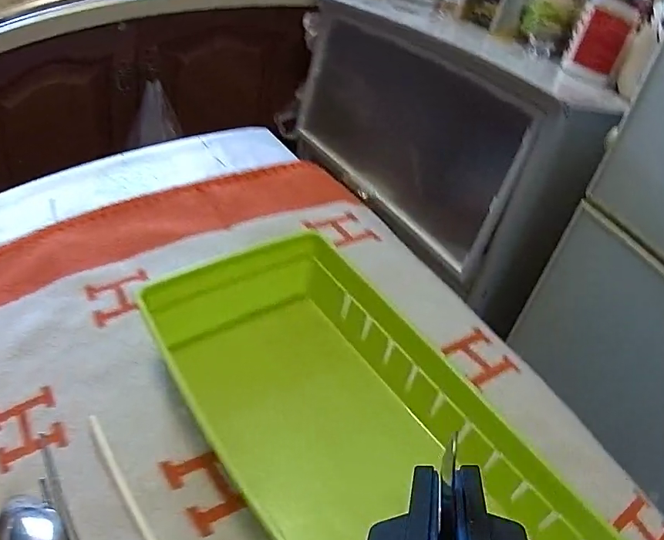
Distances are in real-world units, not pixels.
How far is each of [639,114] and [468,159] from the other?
27.0 centimetres

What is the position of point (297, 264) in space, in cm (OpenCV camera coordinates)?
(-2.2, -0.4, 29.9)

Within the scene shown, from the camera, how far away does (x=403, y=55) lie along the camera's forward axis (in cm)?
73.7

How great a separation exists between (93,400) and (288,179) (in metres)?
0.265

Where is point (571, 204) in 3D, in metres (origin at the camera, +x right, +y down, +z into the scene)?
(0.343, -0.109, 0.629)

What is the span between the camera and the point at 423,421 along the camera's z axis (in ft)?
0.811

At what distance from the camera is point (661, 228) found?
1.486ft

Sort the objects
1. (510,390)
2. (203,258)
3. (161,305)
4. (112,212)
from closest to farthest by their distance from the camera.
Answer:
(161,305)
(510,390)
(203,258)
(112,212)

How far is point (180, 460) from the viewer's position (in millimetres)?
218

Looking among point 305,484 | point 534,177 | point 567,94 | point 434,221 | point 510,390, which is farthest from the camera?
point 434,221

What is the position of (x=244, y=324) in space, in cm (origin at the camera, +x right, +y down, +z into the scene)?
(-5.5, 3.2, 29.1)

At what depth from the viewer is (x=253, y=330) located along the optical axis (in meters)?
0.288

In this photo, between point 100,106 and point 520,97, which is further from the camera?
point 100,106

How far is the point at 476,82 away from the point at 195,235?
47.2 centimetres

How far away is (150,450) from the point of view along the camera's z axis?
0.720ft

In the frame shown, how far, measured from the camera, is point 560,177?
588 mm

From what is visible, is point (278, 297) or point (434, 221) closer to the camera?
point (278, 297)

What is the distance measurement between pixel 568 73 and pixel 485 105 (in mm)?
182

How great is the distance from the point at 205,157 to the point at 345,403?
1.025 feet

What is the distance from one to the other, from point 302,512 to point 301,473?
0.021 meters

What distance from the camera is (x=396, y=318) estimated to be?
0.252m

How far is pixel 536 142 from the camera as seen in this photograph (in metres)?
0.563
